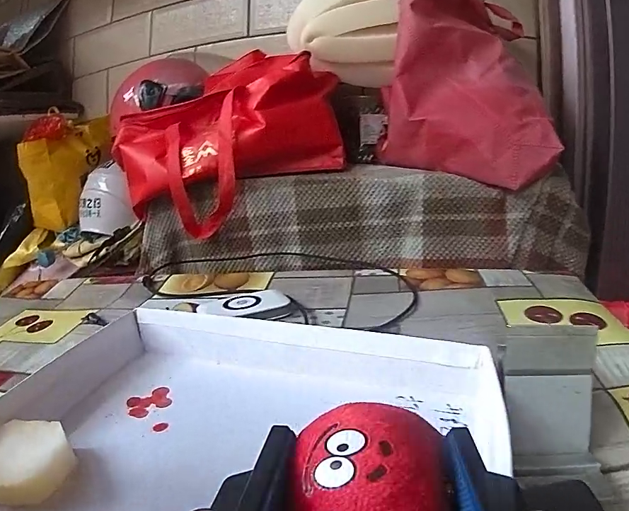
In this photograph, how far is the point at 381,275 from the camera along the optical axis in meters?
0.539

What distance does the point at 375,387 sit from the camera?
29.9 cm

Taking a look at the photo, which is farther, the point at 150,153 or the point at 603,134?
the point at 150,153

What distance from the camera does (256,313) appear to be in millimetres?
434

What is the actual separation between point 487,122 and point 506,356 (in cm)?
43.2

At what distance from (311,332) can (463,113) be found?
42.3 cm

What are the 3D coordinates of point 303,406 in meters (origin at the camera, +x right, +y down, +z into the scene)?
(-0.008, 0.101, 0.284)

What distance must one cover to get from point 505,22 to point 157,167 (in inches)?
29.25

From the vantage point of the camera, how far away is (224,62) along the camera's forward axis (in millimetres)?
868

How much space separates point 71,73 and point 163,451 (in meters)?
1.221

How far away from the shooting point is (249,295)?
48.3cm

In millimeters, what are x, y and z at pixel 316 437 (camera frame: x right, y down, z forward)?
(0, 46, 103)

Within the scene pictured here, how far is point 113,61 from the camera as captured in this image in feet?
3.385

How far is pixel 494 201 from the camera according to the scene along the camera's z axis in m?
0.578

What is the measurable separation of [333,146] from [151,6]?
29.31 inches

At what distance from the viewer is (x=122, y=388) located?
1.033ft

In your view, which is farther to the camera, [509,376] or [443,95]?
[443,95]

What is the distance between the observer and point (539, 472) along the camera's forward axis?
0.196 metres

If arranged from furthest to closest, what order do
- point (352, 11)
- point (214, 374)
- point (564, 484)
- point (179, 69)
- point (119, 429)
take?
point (179, 69)
point (352, 11)
point (214, 374)
point (119, 429)
point (564, 484)

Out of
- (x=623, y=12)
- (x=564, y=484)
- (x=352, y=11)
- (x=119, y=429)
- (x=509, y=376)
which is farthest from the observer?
(x=352, y=11)

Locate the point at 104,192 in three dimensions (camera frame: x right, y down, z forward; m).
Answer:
(-0.449, -0.146, 0.854)

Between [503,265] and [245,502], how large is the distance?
0.583m

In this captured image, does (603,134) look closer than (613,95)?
No
